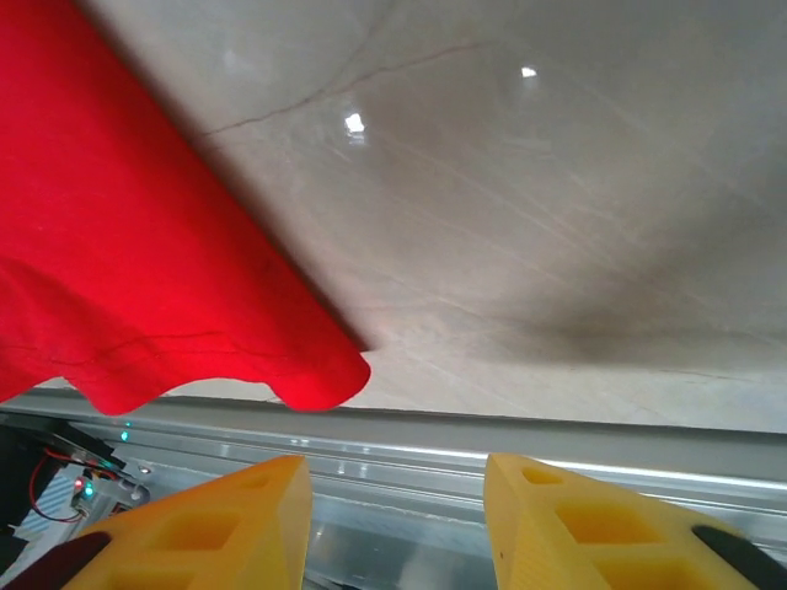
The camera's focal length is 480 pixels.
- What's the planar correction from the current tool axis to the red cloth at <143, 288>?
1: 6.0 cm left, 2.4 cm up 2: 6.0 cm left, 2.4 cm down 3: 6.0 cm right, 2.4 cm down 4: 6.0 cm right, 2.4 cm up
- 1
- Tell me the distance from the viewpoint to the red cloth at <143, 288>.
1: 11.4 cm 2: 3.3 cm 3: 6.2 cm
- 1
